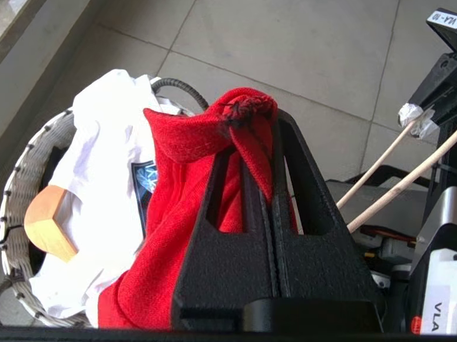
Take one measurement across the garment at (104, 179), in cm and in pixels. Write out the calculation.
True size ≈ 38.2 cm
Endpoints: (64, 317), (135, 79)
Size in the image = √((135 - 64)² + (317 - 79)²) = 248 px
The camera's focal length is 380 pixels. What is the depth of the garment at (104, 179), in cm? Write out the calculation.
Depth = focal length × true size / size in the image = 380 × 38.2 / 248 = 58.5 cm
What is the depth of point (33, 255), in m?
0.602
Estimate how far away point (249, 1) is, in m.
1.189
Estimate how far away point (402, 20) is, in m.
1.203
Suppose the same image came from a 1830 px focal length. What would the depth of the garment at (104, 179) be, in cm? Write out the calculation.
Depth = focal length × true size / size in the image = 1830 × 38.2 / 248 = 281.9 cm
